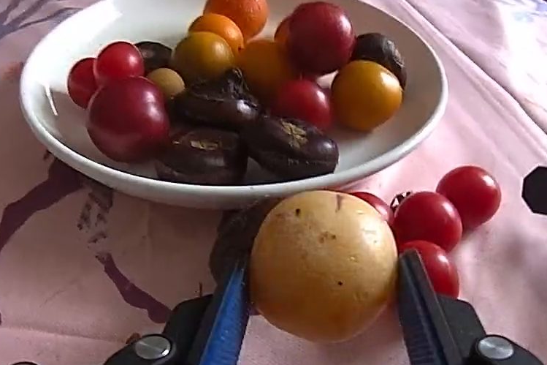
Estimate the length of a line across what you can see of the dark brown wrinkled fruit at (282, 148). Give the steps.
Real size ≈ 3.9 cm
Edge pixels: (246, 143), (337, 156)
Apparent size = sqrt((337 - 246)^2 + (156 - 143)^2) = 92 px
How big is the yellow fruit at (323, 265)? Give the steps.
Real size ≈ 4.1 cm
Edge pixels: (323, 191), (323, 341)
Apparent size = 341 - 191 = 150 px
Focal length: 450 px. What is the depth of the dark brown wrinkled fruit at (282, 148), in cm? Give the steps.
Depth = focal length * real size / apparent size = 450 * 3.9 / 92 = 19.1 cm
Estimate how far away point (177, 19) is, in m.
0.331
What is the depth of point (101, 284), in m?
0.162
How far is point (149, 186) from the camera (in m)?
0.162
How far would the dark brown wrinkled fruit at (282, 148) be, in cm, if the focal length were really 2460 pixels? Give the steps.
Depth = focal length * real size / apparent size = 2460 * 3.9 / 92 = 104.3 cm
